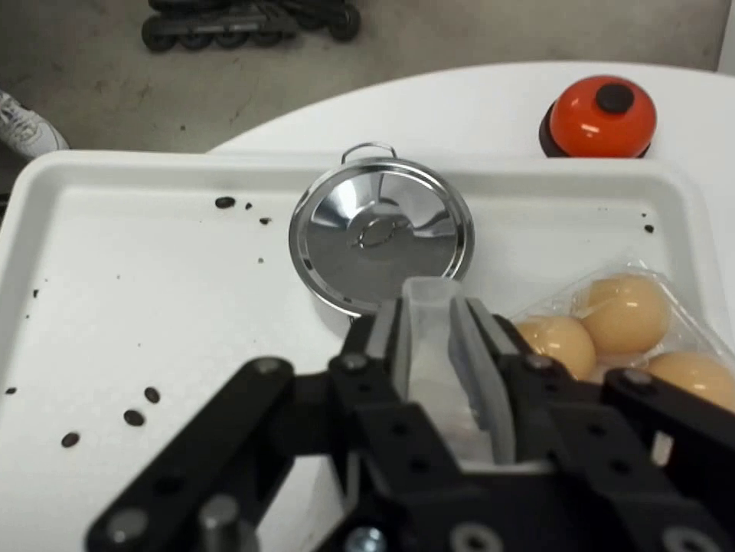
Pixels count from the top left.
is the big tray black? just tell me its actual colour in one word white
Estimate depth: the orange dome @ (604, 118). Somewhere near 37.9 cm.
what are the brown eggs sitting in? they're in a clear plastic container on the tray.
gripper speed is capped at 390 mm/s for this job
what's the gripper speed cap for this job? the gripper speed is capped at 390 mm/s.
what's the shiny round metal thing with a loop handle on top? it looks like a small stainless steel pot with its lid on.
